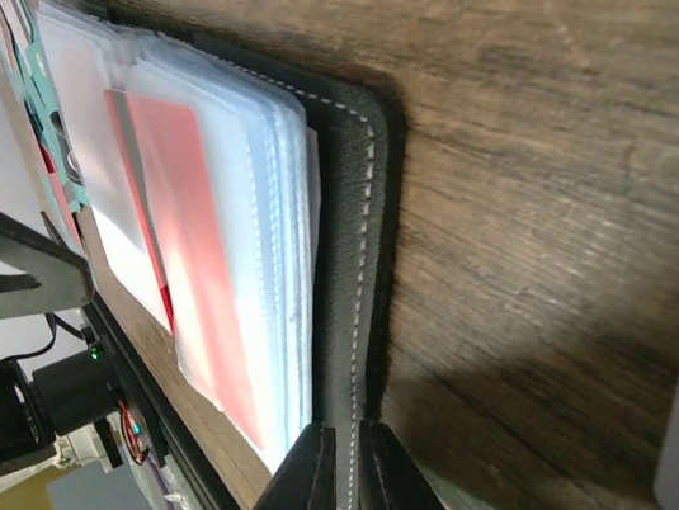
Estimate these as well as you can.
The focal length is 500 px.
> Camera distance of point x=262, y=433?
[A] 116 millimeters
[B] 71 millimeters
A
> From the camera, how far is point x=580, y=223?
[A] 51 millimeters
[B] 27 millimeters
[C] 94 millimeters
A
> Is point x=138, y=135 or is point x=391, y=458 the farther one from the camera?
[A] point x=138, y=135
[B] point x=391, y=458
A
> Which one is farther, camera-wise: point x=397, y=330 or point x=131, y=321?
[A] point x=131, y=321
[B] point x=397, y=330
A
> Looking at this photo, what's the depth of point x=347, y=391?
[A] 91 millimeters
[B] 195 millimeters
A
